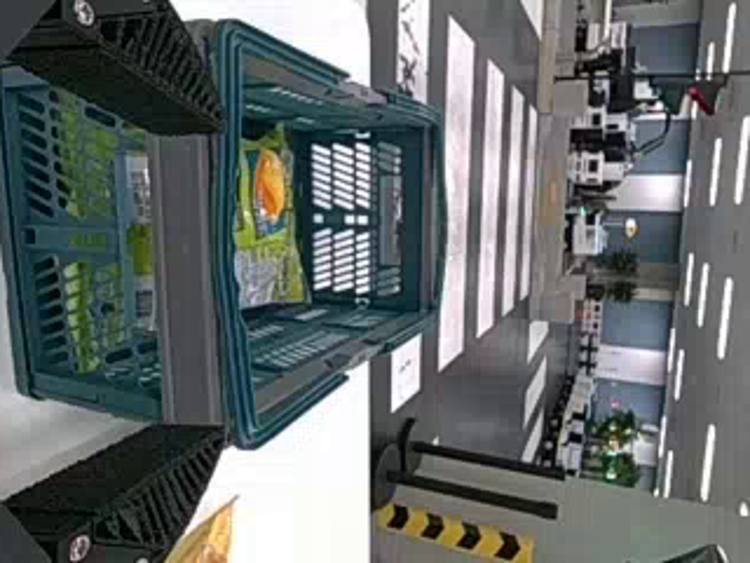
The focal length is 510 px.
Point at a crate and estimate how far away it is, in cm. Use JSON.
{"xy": [198, 364], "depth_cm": 23.8}
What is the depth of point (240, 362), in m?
0.239
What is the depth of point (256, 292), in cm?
42.7
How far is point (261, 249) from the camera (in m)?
0.418
